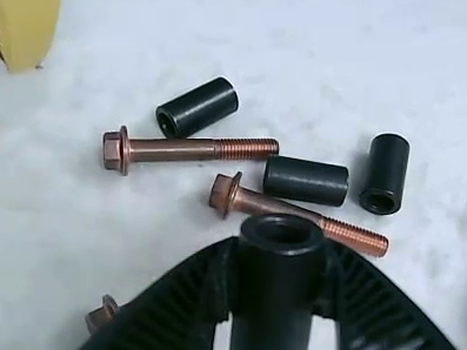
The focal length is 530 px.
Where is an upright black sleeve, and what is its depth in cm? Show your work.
Location: (277, 305)
Edges: (238, 296), (315, 305)
Span in the image = √((315 − 238)² + (305 − 296)²) = 78 px
Real span ≈ 1.9 cm
Distance = focal length × real span ÷ span in the image = 530 × 1.9 ÷ 78 = 12.9 cm
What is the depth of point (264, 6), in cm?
29.4
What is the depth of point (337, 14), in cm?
30.2
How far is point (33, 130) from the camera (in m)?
0.22
